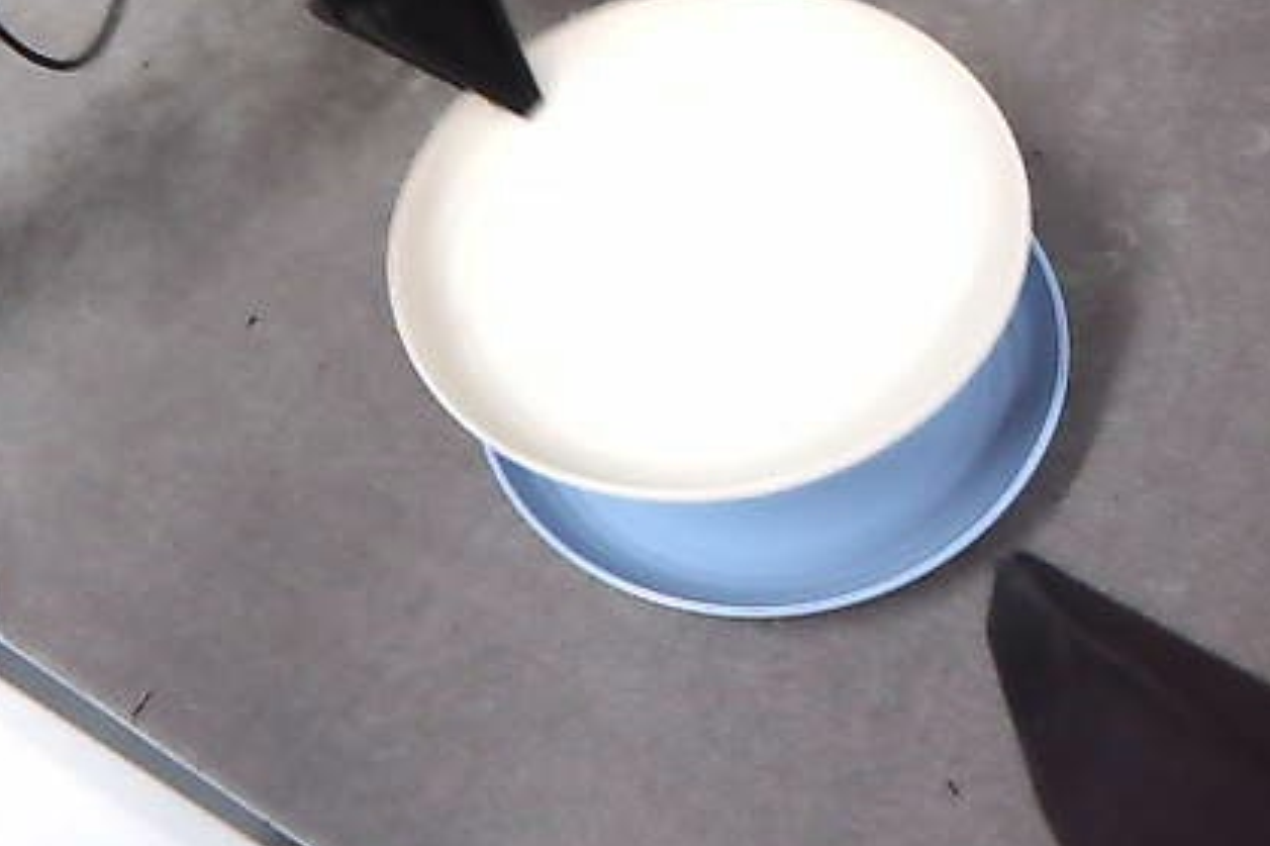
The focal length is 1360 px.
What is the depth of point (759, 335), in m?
0.419
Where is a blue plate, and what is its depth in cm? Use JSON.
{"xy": [889, 532], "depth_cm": 43.6}
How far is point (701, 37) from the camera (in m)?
0.458
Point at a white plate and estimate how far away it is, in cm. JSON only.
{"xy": [707, 231], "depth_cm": 44.1}
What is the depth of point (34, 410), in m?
0.563
